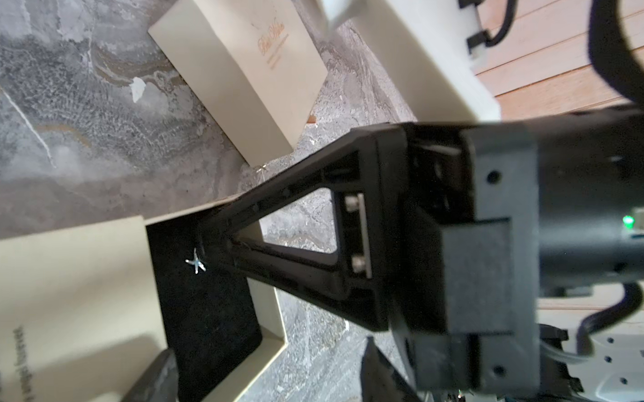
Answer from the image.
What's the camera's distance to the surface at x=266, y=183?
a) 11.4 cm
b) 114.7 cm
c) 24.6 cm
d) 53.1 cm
a
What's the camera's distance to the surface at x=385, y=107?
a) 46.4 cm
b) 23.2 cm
a
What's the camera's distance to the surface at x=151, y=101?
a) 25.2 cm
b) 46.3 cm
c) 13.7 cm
c
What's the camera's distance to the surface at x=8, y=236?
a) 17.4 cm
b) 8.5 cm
b
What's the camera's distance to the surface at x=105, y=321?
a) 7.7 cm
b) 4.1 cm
a
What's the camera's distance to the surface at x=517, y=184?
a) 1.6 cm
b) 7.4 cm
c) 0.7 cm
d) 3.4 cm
b
